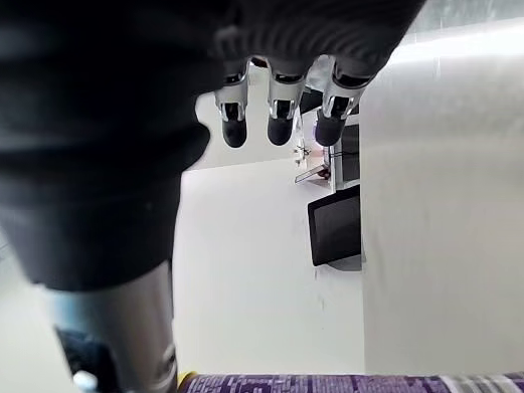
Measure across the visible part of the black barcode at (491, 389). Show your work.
Actual size ~ 3.3 cm
Opposite edges: (450, 389), (520, 389)
Size in the image = 520 - 450 = 70 px
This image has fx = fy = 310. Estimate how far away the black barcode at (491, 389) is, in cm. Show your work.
Distance = focal length * actual size / size in the image = 310 * 3.3 / 70 = 14.6 cm
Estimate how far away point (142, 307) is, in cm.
6.9
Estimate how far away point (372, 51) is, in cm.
8.0
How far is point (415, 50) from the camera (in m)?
0.307
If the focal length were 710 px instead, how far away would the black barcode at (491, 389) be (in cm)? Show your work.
Distance = focal length * actual size / size in the image = 710 * 3.3 / 70 = 33.5 cm
